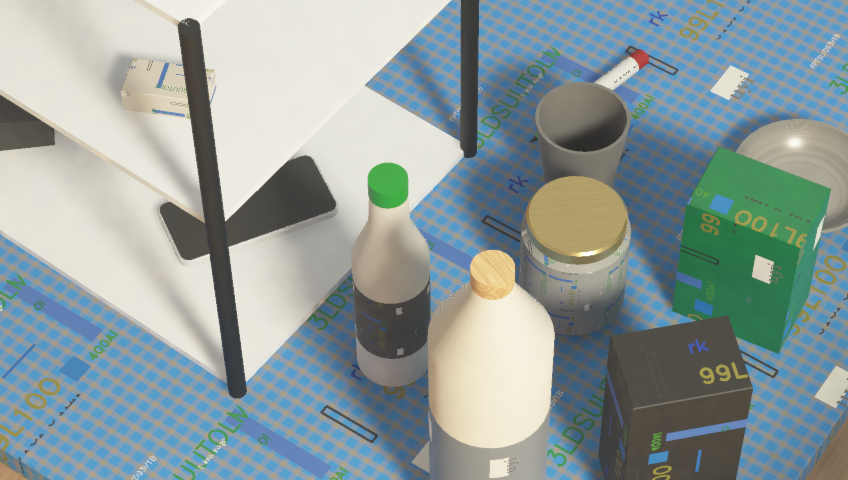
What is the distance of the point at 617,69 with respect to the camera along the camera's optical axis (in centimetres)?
203.4

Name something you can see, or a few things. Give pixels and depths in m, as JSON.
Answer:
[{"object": "bottle", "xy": [391, 284], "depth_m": 1.743}, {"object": "jar", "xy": [576, 253], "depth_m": 1.795}]

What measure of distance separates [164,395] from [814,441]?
20.39 inches

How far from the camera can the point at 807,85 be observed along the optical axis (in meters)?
2.042

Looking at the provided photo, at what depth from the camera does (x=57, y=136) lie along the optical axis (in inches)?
78.94

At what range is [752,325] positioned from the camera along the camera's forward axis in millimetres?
1857

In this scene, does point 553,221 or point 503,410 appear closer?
point 503,410

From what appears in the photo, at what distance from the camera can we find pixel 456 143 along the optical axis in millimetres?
1996

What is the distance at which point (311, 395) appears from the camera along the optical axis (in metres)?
1.850

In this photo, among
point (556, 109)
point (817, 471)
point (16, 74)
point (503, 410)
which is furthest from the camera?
point (817, 471)

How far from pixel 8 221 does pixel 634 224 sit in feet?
1.734

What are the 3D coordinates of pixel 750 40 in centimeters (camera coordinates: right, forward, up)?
(29.3, 207.4, 17.9)

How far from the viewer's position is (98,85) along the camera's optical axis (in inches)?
69.24

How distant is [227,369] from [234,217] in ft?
0.561

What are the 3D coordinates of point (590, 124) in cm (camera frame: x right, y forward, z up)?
(14.1, 195.0, 9.8)

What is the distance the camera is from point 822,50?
2.066 metres

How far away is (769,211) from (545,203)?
177 mm

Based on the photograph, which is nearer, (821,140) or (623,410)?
(623,410)
